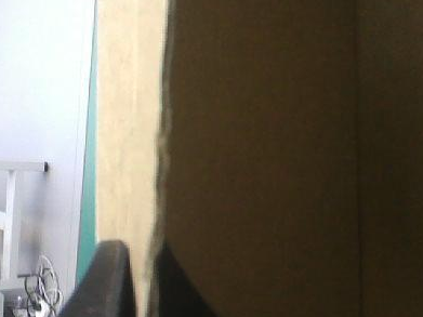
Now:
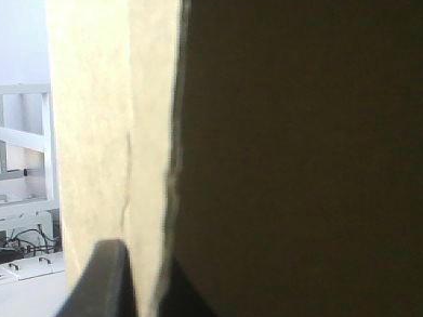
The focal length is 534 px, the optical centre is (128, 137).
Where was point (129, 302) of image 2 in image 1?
on the gripper
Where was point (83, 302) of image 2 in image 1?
on the gripper
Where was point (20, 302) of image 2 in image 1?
out of view
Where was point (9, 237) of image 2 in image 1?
out of view
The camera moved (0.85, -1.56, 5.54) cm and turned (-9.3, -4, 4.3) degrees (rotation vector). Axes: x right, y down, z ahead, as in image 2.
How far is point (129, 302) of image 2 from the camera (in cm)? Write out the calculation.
In image 1: it moves with the camera, so can't triangulate
Depth: about 9.9 cm
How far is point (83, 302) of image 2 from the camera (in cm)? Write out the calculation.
In image 1: it moves with the camera, so can't triangulate
Depth: about 8.9 cm
